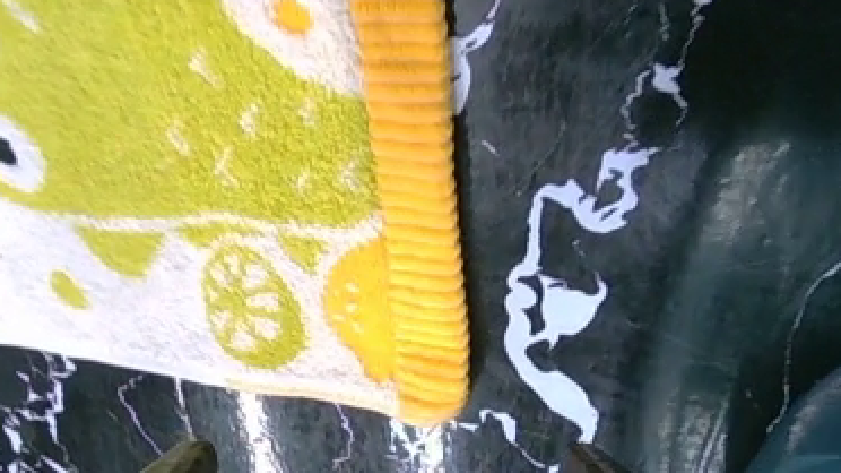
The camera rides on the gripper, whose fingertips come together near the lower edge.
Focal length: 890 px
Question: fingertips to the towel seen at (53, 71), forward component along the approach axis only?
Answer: about 11.3 centimeters

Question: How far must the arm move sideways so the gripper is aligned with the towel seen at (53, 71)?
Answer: left: 8.3 centimeters

